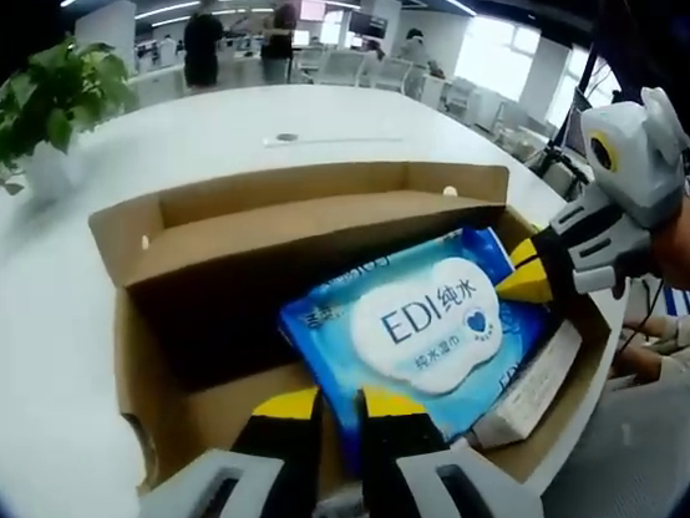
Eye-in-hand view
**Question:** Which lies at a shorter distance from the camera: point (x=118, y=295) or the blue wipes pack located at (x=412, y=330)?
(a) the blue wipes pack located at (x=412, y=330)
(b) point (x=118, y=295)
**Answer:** b

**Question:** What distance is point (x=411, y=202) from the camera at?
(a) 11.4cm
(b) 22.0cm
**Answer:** b

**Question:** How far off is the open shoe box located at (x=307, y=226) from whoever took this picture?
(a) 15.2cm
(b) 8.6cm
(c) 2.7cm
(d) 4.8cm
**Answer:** a

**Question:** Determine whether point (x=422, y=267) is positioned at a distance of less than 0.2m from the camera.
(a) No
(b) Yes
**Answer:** b

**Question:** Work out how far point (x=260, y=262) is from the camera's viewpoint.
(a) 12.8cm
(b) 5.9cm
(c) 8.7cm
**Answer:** a

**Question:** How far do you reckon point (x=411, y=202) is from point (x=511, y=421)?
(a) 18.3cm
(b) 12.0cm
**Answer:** a

